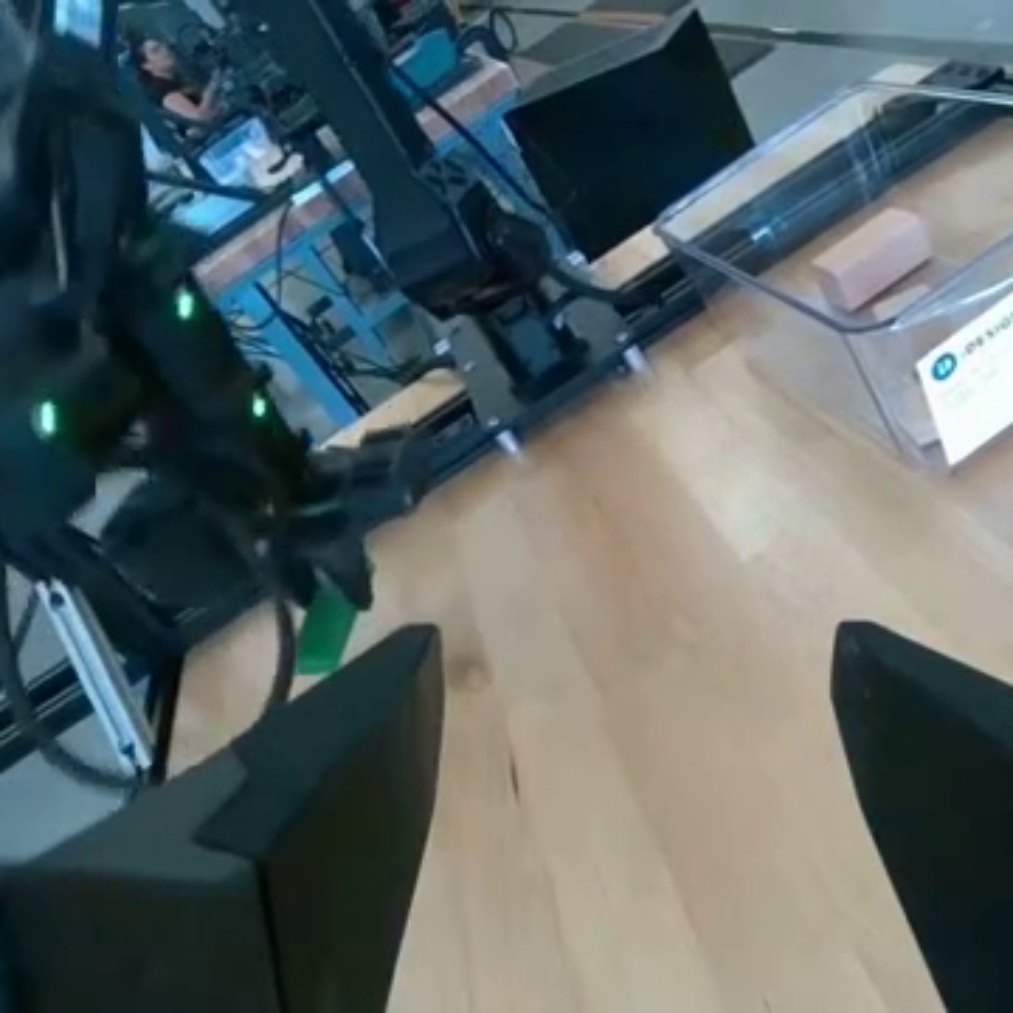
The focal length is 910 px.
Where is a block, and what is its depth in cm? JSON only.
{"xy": [879, 254], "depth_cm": 53.1}
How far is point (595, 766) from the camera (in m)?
0.400
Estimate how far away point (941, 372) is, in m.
0.373
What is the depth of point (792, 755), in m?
0.355
